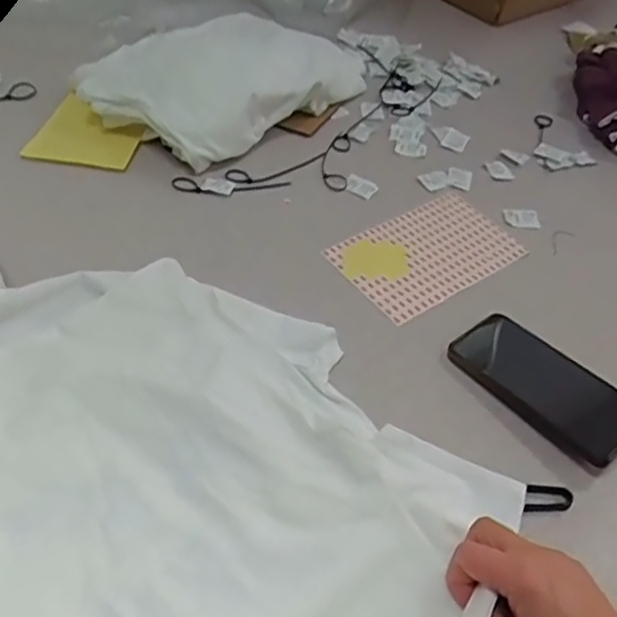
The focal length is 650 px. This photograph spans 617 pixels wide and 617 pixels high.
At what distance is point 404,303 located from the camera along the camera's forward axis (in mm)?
654

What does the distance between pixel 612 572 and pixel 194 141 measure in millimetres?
591

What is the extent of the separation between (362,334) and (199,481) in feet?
0.68

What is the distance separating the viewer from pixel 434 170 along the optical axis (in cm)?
81.9

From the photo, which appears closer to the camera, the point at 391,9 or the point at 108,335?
the point at 108,335

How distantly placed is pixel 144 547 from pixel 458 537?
0.728 feet

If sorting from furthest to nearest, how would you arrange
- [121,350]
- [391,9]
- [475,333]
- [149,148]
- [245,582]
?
1. [391,9]
2. [149,148]
3. [475,333]
4. [121,350]
5. [245,582]

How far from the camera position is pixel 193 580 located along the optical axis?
44.6 cm

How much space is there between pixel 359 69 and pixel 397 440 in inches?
25.19

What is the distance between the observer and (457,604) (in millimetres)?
440

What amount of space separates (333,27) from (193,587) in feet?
3.12

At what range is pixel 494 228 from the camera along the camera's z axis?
2.426ft

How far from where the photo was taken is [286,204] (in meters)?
0.74

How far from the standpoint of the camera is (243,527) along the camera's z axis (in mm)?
472

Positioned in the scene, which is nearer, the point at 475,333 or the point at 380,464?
the point at 380,464

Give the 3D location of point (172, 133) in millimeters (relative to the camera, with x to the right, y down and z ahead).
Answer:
(-158, -203, 754)

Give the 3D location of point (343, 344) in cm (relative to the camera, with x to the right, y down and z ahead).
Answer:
(3.3, 3.3, 60.3)

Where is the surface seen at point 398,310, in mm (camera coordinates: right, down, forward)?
(90, 2, 648)

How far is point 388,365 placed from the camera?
0.59 meters

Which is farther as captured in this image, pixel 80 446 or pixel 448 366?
pixel 448 366

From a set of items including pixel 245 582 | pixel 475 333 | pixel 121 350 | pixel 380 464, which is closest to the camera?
pixel 245 582

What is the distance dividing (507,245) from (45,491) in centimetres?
52.1

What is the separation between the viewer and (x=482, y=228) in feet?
2.42
